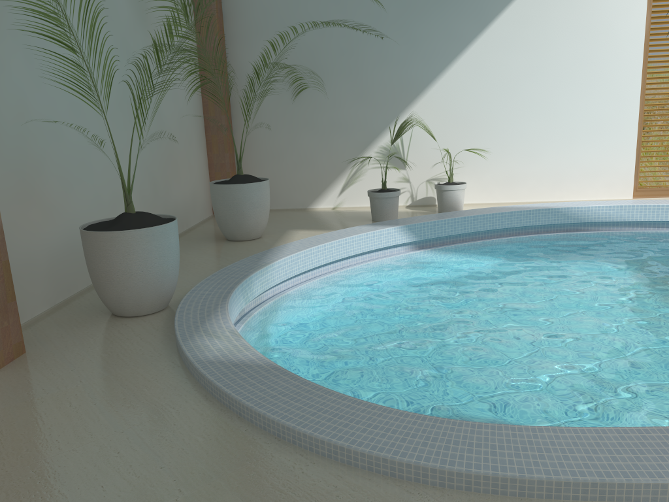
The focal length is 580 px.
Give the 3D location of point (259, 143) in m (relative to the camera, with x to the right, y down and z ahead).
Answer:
(-1.06, -1.51, 8.11)

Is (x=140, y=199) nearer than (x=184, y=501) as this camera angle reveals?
No

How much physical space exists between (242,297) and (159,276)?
74 cm

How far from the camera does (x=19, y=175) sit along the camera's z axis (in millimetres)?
3981

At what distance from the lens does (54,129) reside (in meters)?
4.39

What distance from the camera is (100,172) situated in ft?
16.6

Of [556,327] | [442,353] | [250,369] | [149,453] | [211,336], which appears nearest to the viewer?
[149,453]

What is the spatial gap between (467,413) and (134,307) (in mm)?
2331

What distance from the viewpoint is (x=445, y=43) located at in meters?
7.55

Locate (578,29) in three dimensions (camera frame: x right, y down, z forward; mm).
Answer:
(3095, -2805, 7349)

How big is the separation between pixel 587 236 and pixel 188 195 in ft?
16.0

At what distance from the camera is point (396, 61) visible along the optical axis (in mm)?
7667

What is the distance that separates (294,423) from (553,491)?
3.35ft

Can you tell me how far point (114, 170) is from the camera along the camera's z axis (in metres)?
5.30

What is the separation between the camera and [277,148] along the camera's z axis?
810 centimetres

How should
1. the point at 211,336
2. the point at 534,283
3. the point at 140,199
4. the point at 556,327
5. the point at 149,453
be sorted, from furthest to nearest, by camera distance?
the point at 140,199 → the point at 534,283 → the point at 556,327 → the point at 211,336 → the point at 149,453

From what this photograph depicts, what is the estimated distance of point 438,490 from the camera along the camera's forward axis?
208cm

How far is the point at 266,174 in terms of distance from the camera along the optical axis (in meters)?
8.21

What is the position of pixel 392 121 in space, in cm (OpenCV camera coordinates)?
(78, -176, 785)

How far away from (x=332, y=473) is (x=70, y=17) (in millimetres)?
4213

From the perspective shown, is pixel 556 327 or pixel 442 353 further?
pixel 556 327

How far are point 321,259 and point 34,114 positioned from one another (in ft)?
9.04

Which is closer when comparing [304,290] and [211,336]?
[211,336]
